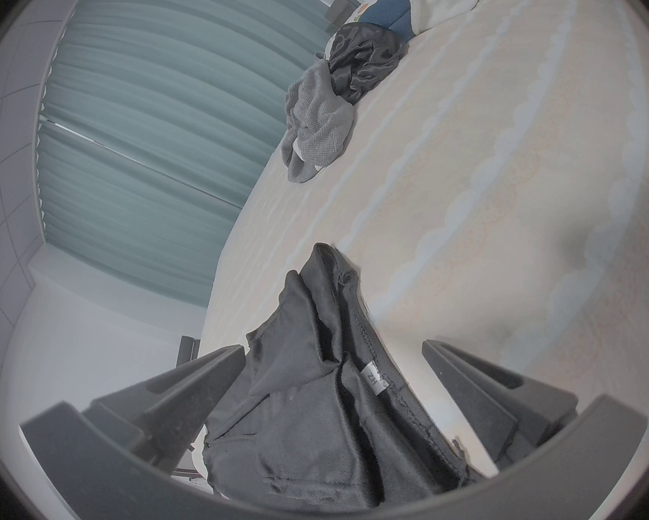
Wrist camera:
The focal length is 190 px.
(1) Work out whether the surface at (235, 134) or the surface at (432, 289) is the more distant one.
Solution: That would be the surface at (235, 134).
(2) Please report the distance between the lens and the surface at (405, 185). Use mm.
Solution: The camera is 146 millimetres from the surface at (405, 185).
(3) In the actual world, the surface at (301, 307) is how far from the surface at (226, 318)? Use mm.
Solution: 485 millimetres
